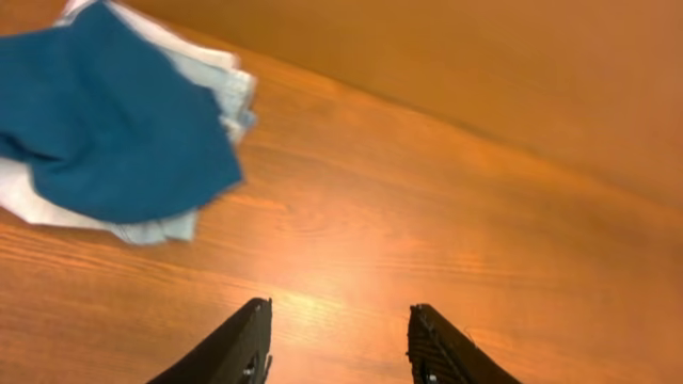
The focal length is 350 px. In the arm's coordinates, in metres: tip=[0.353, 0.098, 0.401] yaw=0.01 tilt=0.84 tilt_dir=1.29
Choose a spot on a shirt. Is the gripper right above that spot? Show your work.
Shirt: at (107, 127)
Going straight down, the gripper lands at: (246, 315)
Error right in the picture ≈ -0.157 m
Error up in the picture ≈ 0.167 m
Picture right, in the arm's axes = (cos(yaw), sin(yaw)) = (cos(0.01), sin(0.01)) = (1.000, 0.010)
Picture up, in the arm's axes = (-sin(yaw), cos(yaw)) = (-0.010, 1.000)
Move = error right × picture right + error up × picture up = -0.157 × (1.000, 0.010) + 0.167 × (-0.010, 1.000) = (-0.159, 0.165) m
New position = tip + move = (0.353, 0.098) + (-0.159, 0.165) = (0.194, 0.263) m
Length of the move = √((-0.159)² + 0.165²) = 0.229 m
Lined up (within 0.02 m)? 0.229 ≥ 0.02, so no
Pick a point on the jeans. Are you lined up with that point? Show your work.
Jeans: at (213, 79)
Going straight down, the gripper lands at: (246, 315)
Error right in the picture ≈ -0.076 m
Error up in the picture ≈ 0.282 m
Picture right, in the arm's axes = (cos(yaw), sin(yaw)) = (cos(0.01), sin(0.01)) = (1.000, 0.010)
Picture up, in the arm's axes = (-sin(yaw), cos(yaw)) = (-0.010, 1.000)
Move = error right × picture right + error up × picture up = -0.076 × (1.000, 0.010) + 0.282 × (-0.010, 1.000) = (-0.079, 0.281) m
New position = tip + move = (0.353, 0.098) + (-0.079, 0.281) = (0.274, 0.379) m
Length of the move = √((-0.079)² + 0.281²) = 0.292 m
Lined up (within 0.02 m)? 0.292 ≥ 0.02, so no
